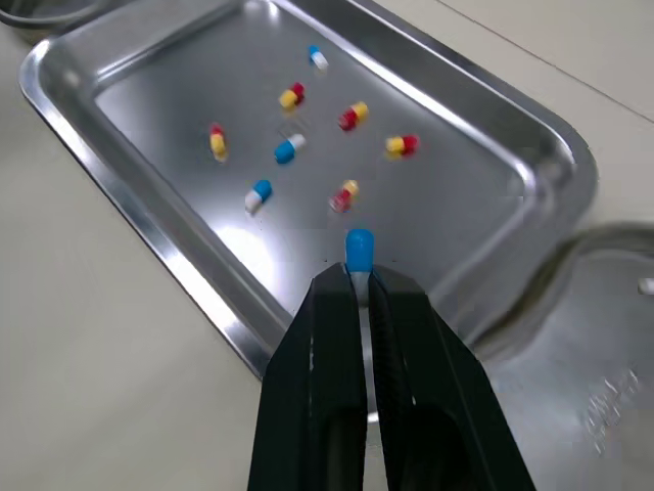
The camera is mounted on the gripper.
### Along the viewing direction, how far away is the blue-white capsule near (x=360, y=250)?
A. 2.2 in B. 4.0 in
B

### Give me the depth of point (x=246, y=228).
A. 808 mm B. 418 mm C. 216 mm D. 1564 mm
C

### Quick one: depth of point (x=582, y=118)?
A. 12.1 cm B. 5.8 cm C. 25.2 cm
C

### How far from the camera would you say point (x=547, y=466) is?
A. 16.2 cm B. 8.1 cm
A

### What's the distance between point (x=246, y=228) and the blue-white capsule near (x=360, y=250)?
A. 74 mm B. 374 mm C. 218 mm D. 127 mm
D

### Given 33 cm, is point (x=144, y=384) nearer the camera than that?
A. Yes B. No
A

